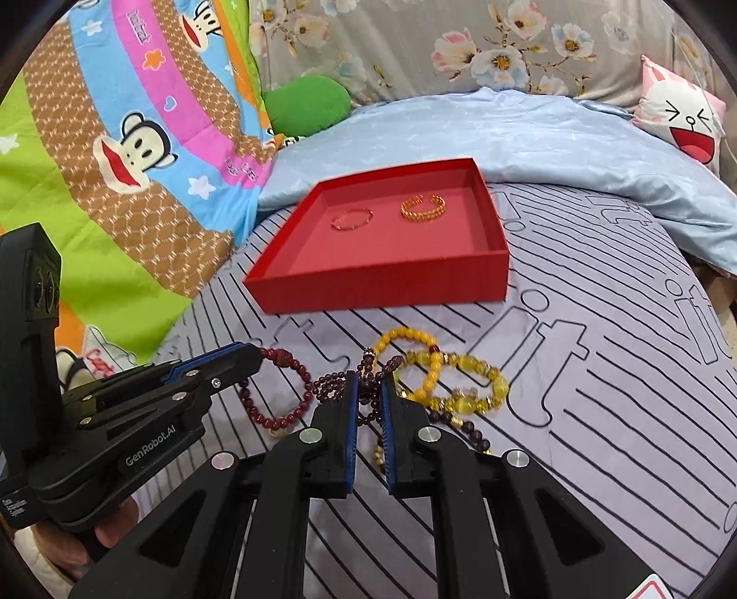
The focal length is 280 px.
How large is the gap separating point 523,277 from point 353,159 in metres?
0.402

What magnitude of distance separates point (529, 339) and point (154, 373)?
10.14 inches

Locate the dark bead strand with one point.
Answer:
(368, 385)

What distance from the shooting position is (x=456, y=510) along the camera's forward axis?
0.164 ft

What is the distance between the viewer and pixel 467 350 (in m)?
0.200

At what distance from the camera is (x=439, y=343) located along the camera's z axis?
0.212m

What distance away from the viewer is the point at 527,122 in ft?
1.647

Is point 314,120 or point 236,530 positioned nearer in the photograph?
point 236,530

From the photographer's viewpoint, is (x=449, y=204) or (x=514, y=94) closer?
(x=449, y=204)

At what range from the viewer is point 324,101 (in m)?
0.850

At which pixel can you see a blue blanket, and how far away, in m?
(552,134), 0.418 m

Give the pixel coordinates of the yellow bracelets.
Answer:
[442,378]

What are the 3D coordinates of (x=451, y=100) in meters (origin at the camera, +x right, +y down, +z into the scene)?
(0.277, -0.714, 0.754)

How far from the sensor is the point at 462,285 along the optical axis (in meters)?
0.215

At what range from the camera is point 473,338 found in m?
0.206

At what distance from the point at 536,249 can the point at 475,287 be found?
105 millimetres

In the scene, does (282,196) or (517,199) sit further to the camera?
(282,196)

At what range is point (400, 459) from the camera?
0.073 meters

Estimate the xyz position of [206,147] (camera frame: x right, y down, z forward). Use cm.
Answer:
(-37.6, -37.5, 50.0)

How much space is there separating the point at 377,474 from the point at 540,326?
0.160 meters

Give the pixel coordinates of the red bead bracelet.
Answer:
[276, 392]

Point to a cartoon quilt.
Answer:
[115, 152]
